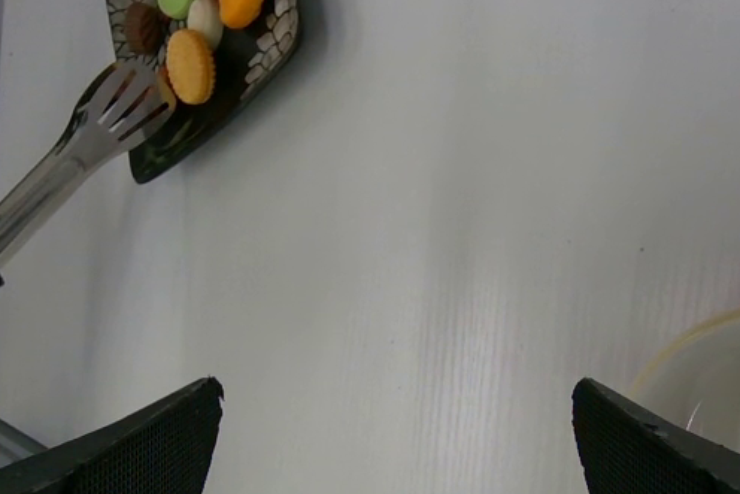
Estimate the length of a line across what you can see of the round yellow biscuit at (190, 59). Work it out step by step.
Physical span ≈ 4.6 cm
Opposite edges: (190, 30), (190, 103)
Span in pixels = 103 - 30 = 73 px
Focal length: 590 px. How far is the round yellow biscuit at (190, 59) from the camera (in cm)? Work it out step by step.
Distance from the camera = focal length · physical span / span in pixels = 590 · 4.6 / 73 = 37.2 cm
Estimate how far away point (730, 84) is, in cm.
22.1
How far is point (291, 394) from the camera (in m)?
0.362
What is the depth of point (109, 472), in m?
0.099
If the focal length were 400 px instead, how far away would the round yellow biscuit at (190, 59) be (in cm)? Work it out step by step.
Distance from the camera = focal length · physical span / span in pixels = 400 · 4.6 / 73 = 25.2 cm
